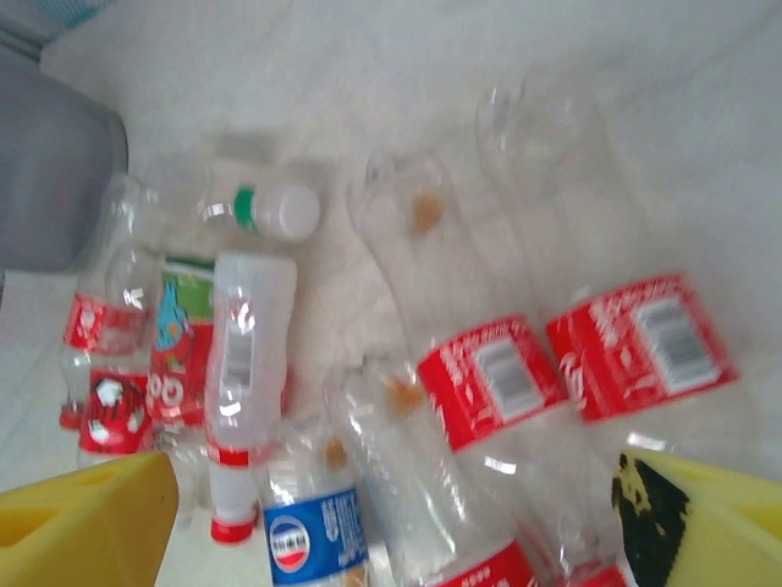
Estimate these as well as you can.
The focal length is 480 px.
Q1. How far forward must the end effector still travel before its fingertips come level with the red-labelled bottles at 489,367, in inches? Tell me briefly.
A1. That'd be 4.2 in.

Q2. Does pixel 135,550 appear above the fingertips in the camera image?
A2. No.

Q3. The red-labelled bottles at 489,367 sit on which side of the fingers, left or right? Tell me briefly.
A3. My answer: right.

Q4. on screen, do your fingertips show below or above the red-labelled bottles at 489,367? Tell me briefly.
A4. In the picture, the fingertips are below the red-labelled bottles at 489,367.

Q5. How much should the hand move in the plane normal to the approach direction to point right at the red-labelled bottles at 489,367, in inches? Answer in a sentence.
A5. It's 1.7 in to the right and 1.9 in down in the gripper's frame.

